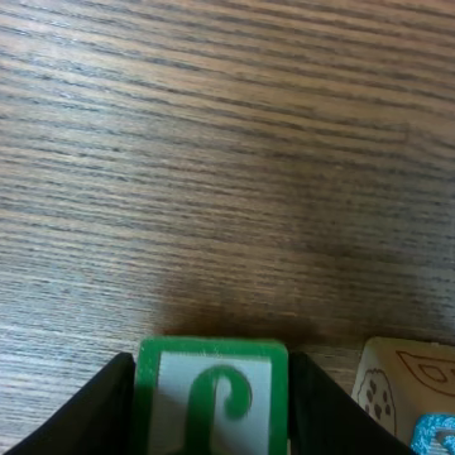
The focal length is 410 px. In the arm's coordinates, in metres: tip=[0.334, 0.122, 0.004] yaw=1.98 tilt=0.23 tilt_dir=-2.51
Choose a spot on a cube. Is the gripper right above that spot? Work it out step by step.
Cube: pixel (429, 391)
Spot straight below the gripper: (210, 373)
Error right in the picture ≈ 0.046 m
Error up in the picture ≈ 0.002 m
Picture right, in the arm's axes = (cos(yaw), sin(yaw)) = (cos(1.98), sin(1.98)) = (-0.398, 0.917)
Picture up, in the arm's axes = (-sin(yaw), cos(yaw)) = (-0.917, -0.398)
Move = error right × picture right + error up × picture up = 0.046 × (-0.398, 0.917) + 0.002 × (-0.917, -0.398) = (-0.020, 0.041) m
Goal = tip + move = (0.334, 0.122) + (-0.020, 0.041) = (0.314, 0.163) m
Distance to move = √((-0.020)² + 0.041²) = 0.046 m
Lined up (within 0.02 m)? 0.046 ≥ 0.02, so no
